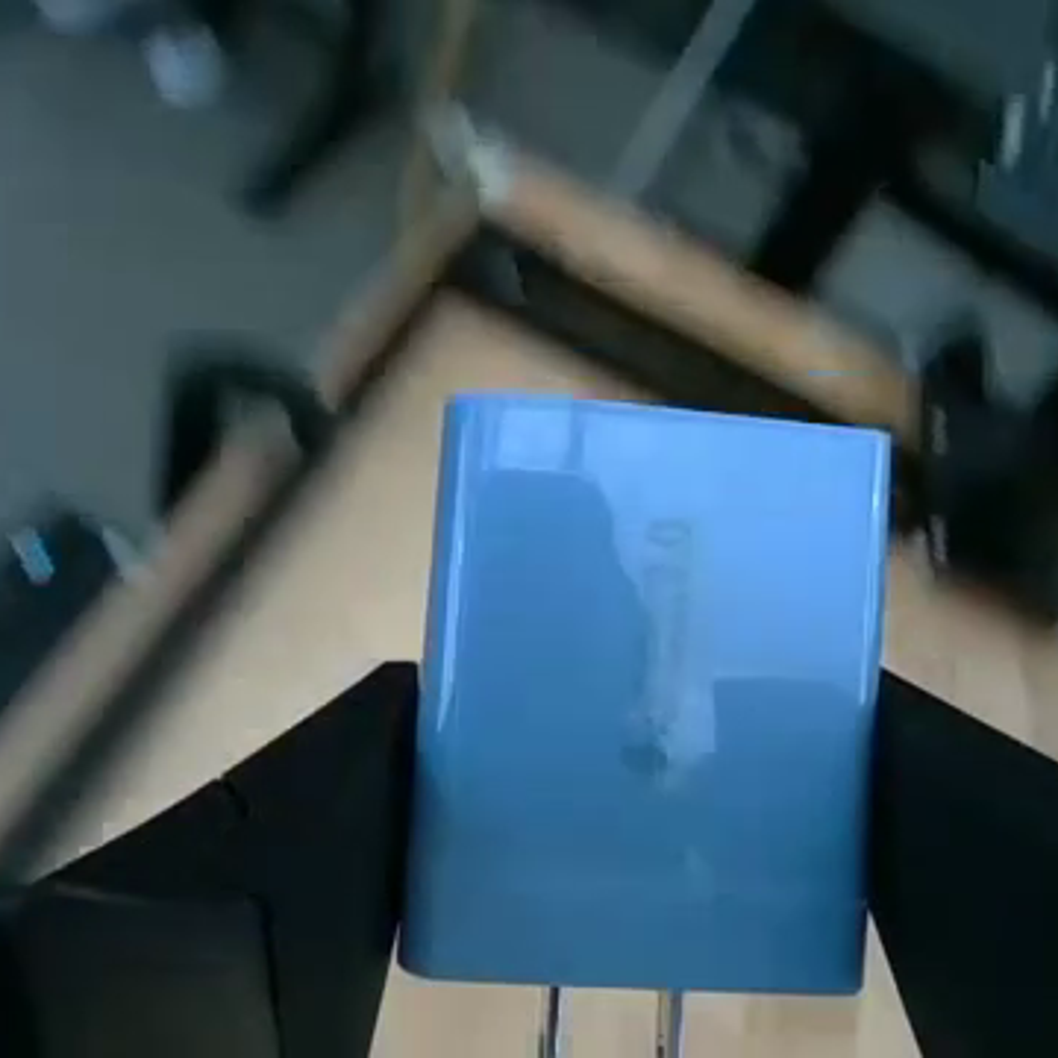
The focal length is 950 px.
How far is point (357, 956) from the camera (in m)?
0.08
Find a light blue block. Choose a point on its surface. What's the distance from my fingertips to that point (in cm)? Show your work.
Where the fingertips would meet: pixel (622, 705), depth ≈ 11.0 cm
Light blue block: pixel (659, 586), depth ≈ 9.7 cm
Forward = object depth - fingertip depth = 9.7 - 11.0 = -1.3 cm
Right of the fingertips ≈ 0.3 cm
Down from the fingertips ≈ -1.4 cm
Straight-line distance = √(forward² + right² + down²) = √((-1.3)² + 0.3² + (-1.4)²) = 1.9 cm
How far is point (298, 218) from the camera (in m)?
1.94
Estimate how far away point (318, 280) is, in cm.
183.8
